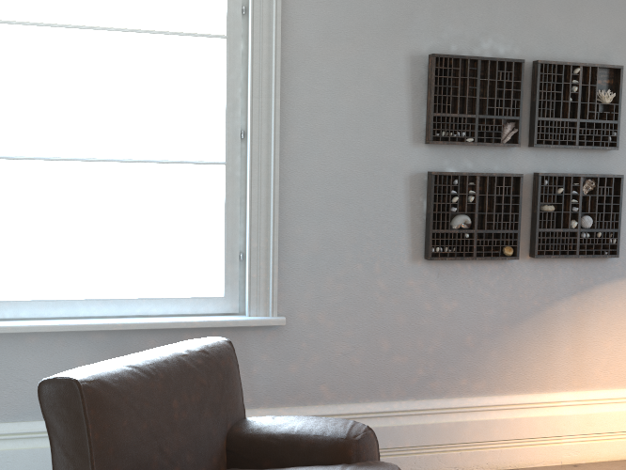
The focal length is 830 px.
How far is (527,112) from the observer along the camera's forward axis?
4.01 meters

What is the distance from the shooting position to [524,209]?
4.03 meters

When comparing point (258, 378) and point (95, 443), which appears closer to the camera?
point (95, 443)

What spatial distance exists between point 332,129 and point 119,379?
5.55 feet

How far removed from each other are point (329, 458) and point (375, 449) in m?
0.17

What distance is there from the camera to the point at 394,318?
3909mm

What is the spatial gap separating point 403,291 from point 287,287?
0.56 meters

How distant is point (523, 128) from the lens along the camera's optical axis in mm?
4007

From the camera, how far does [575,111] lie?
401cm

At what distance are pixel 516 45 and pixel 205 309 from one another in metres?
1.94

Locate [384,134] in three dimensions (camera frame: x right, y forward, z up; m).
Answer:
(0.33, 3.85, 0.46)

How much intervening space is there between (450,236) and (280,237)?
31.8 inches

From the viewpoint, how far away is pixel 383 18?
3820 mm

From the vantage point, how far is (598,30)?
4072mm

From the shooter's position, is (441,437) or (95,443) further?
(441,437)

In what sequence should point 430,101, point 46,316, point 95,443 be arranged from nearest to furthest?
point 95,443 < point 46,316 < point 430,101

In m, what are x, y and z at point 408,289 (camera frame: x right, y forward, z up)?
(0.45, 3.92, -0.26)

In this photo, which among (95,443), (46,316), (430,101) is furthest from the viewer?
(430,101)

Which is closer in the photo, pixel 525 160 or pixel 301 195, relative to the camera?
pixel 301 195

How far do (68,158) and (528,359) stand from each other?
2356mm

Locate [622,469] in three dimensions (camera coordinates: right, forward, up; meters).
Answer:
(1.52, 4.03, -1.15)

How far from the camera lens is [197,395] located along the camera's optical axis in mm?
2822

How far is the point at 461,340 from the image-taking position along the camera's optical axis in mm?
3991
